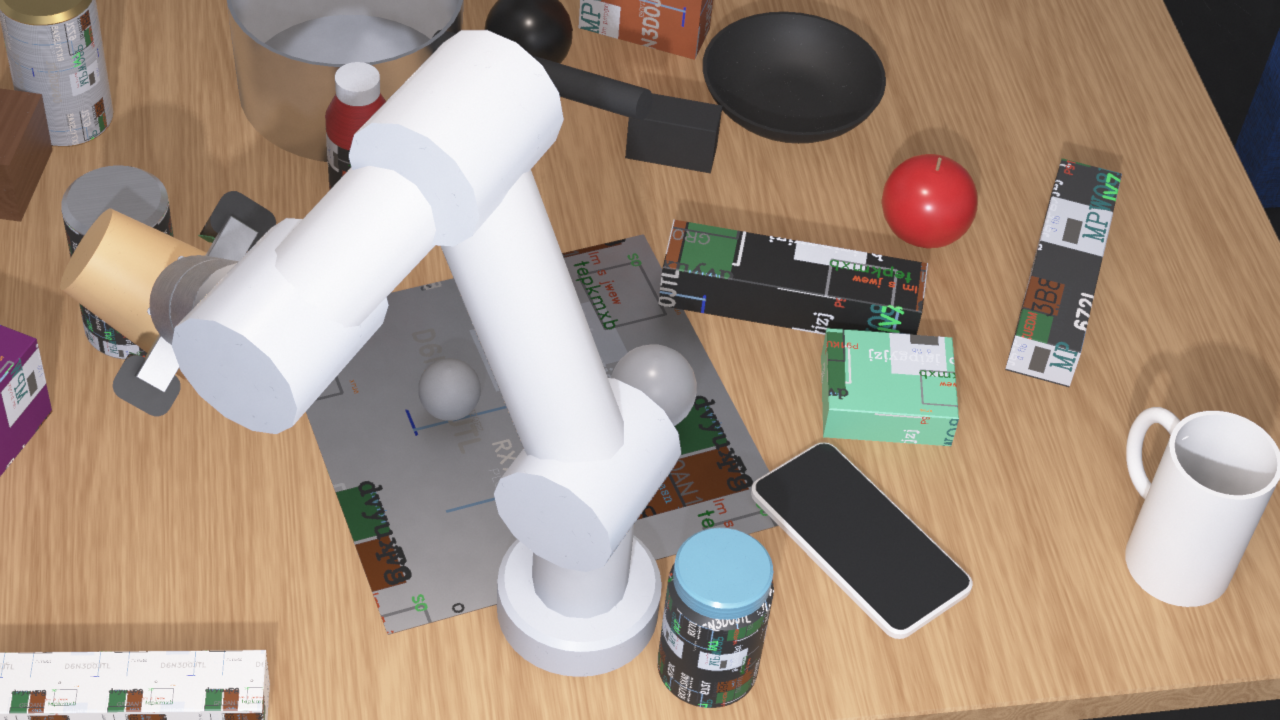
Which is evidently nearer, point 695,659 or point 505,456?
point 695,659

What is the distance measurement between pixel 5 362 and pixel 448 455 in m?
0.282

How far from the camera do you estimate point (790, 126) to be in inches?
63.45

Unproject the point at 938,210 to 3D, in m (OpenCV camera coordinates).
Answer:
(0.208, -0.104, 1.497)

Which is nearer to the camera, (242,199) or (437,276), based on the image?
(242,199)

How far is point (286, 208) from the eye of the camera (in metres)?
1.525

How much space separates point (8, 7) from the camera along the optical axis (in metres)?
1.463

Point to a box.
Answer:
[676, 134]

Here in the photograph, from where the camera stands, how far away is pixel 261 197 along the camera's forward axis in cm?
153.0

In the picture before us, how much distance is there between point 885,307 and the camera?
144.8 centimetres

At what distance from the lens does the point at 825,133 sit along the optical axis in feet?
5.126

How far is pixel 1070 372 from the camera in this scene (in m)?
1.452

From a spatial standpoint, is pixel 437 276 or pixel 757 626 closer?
pixel 757 626

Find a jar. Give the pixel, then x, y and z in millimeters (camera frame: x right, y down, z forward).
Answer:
(715, 617), at (42, 145, 1204)

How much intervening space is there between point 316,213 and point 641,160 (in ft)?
1.785

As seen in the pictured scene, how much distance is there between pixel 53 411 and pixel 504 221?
0.456m

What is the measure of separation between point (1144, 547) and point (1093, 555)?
0.042 meters

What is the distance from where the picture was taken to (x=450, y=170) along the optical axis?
3.372 feet

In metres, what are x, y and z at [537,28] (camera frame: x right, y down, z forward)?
(-0.076, -0.245, 1.584)
